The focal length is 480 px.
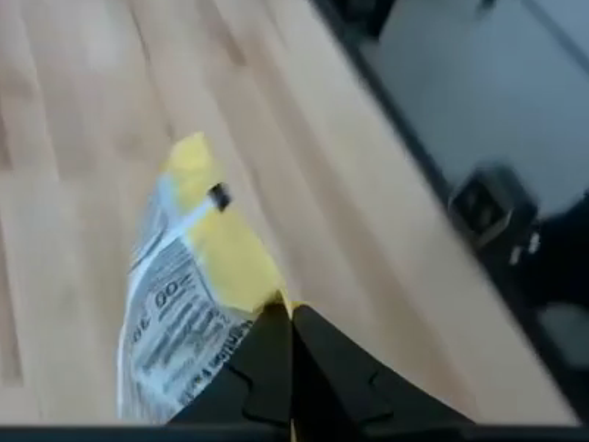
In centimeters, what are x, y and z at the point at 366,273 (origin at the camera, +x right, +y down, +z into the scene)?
(5.0, 3.8, 34.4)

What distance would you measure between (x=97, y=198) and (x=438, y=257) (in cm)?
25.3

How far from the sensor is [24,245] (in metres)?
0.298

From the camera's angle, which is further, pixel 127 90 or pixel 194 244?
pixel 127 90

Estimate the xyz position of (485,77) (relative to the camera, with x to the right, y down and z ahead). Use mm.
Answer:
(729, -553, 1937)

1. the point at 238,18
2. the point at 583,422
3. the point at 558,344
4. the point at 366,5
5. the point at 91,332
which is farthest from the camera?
the point at 366,5

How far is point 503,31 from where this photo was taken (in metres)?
2.117

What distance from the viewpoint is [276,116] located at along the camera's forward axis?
1.335 ft

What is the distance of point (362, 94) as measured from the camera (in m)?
0.443

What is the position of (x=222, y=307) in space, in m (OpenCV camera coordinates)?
(-0.018, 0.021, 0.116)

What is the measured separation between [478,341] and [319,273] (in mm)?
117

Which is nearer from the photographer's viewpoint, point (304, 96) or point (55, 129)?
point (55, 129)

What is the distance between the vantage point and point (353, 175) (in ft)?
1.280

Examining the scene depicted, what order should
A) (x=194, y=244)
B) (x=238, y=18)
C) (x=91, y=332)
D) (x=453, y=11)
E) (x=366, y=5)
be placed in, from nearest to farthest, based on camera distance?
(x=194, y=244) < (x=91, y=332) < (x=238, y=18) < (x=366, y=5) < (x=453, y=11)

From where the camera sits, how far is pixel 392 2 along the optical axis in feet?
2.385

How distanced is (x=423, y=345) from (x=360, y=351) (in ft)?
0.855

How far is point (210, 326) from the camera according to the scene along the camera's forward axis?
4.60 inches

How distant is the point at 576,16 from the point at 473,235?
2.400 metres

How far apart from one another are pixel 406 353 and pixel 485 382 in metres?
0.055

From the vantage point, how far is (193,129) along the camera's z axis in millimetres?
380

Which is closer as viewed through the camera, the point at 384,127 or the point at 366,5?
the point at 384,127

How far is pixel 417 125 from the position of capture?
436 millimetres

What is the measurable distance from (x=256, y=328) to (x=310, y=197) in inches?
11.09
